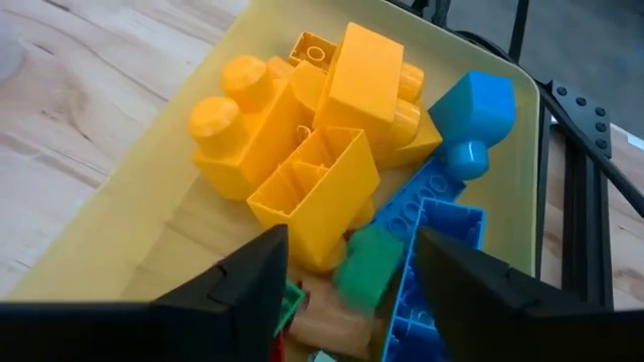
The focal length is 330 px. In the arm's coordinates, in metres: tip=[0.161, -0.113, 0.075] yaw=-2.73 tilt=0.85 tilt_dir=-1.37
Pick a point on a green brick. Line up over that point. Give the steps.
Green brick: at (362, 265)
Where the gripper would land: (312, 278)
Error right in the image ~ 0.023 m
Error up in the image ~ 0.004 m
Image right, in the arm's axes = (cos(yaw), sin(yaw)) = (cos(-2.73), sin(-2.73)) = (-0.916, -0.400)
Image up, in the arm's axes = (-sin(yaw), cos(yaw)) = (0.400, -0.916)
Move = error right * image right + error up * image up = 0.023 * (-0.916, -0.400) + 0.004 * (0.400, -0.916) = (-0.019, -0.013) m
Target = tip + move = (0.161, -0.113) + (-0.019, -0.013) = (0.142, -0.126) m
Distance to move = sqrt((-0.019)**2 + (-0.013)**2) = 0.023 m
Already lined up (within 0.02 m)? 0.023 >= 0.02, so no
